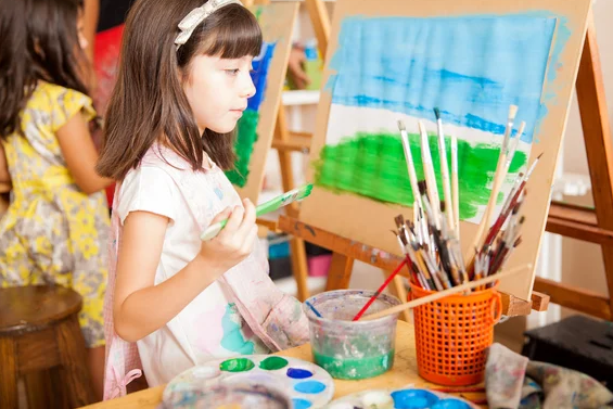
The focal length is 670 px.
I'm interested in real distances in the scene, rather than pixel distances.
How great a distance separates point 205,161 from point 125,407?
1.79 feet

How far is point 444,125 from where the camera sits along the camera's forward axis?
1.42 metres

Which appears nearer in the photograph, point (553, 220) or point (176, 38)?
point (176, 38)

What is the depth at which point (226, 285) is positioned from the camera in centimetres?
124

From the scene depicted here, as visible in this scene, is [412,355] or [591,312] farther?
[591,312]

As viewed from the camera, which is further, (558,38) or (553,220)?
(553,220)

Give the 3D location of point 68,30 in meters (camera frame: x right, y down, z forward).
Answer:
(-0.75, -0.55, 2.11)

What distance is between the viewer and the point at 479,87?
53.7 inches

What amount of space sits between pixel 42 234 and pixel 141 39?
117 cm

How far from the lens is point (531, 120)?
126 centimetres

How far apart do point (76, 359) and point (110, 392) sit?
74 centimetres

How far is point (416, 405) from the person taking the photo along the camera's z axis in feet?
2.77

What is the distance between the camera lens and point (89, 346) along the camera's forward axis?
220 cm

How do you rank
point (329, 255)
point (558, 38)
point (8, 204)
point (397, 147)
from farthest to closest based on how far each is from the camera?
1. point (329, 255)
2. point (8, 204)
3. point (397, 147)
4. point (558, 38)

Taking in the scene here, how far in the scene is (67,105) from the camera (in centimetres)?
204

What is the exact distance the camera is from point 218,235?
0.91 metres

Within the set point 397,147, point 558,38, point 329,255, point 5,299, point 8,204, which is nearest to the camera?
point 558,38

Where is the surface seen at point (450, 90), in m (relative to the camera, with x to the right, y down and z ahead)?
(0.31, -0.24, 1.42)

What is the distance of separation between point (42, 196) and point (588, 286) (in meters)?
1.97

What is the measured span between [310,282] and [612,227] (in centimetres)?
205

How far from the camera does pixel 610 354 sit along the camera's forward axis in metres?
1.97

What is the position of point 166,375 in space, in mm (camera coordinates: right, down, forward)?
(-254, 311, 1214)

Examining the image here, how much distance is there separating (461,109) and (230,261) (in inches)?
26.7
